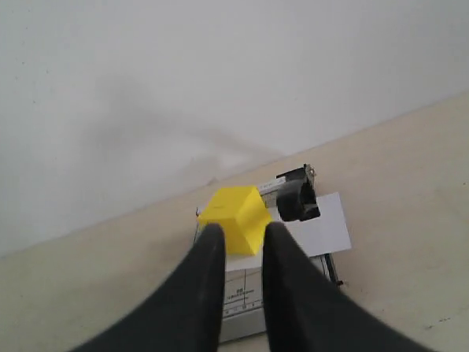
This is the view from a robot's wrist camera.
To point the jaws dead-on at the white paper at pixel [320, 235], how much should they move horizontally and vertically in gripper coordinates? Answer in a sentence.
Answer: Aligning the claw with the white paper at pixel [320, 235] in the gripper's frame takes 4 inches right and 7 inches down.
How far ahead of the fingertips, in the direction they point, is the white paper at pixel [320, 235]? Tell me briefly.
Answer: Roughly 11 inches ahead of the tips.
